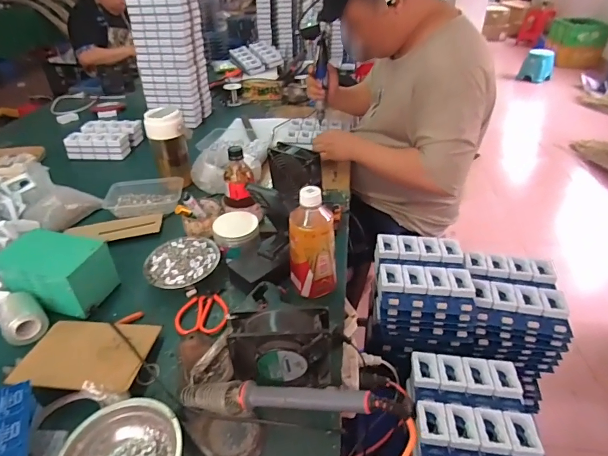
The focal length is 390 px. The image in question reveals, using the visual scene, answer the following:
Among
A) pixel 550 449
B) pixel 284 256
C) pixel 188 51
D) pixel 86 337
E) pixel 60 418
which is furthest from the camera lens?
pixel 550 449

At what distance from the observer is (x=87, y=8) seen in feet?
7.218

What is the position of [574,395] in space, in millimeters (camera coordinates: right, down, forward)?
(979, 608, 1445)

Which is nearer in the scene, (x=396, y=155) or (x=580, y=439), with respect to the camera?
(x=396, y=155)

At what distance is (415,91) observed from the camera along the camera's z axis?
0.885m

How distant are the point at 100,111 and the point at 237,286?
121.9 centimetres

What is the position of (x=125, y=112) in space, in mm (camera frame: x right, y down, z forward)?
(-684, -444, 1452)

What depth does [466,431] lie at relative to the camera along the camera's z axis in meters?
0.590

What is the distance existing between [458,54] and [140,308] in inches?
31.42

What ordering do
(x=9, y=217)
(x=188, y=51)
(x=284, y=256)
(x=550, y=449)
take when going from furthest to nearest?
(x=550, y=449) > (x=188, y=51) > (x=9, y=217) > (x=284, y=256)

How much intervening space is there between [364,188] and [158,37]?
0.788 metres

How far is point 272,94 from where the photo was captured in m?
1.575

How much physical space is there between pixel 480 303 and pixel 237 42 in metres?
2.438

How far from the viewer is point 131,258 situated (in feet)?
2.402

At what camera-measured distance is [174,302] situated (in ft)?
2.188

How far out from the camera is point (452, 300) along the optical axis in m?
0.719

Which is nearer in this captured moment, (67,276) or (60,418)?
(60,418)

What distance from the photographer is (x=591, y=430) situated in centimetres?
138.0

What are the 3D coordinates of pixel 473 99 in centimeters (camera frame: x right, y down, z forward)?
(36.6, -27.9, 83.9)

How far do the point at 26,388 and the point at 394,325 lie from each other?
56.5cm

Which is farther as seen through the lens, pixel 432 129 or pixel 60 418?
pixel 432 129

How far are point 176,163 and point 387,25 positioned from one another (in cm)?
60.3

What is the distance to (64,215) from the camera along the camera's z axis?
0.834 m
